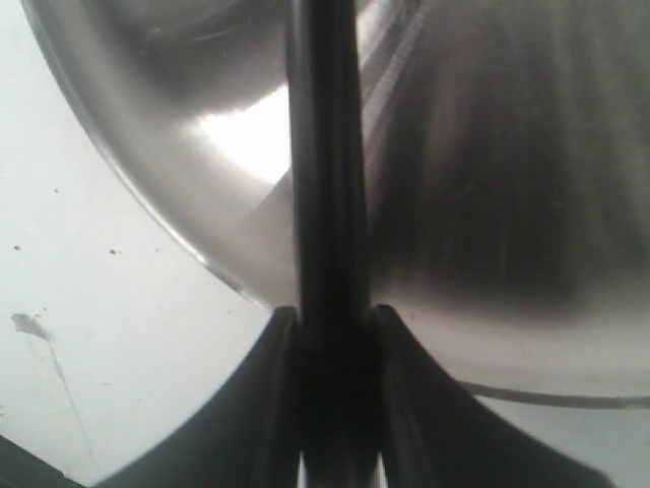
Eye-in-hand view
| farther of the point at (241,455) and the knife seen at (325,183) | The knife seen at (325,183). |
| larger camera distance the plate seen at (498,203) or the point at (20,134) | The point at (20,134). |
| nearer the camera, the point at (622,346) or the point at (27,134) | The point at (622,346). |
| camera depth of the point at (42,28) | 15.2 centimeters. |
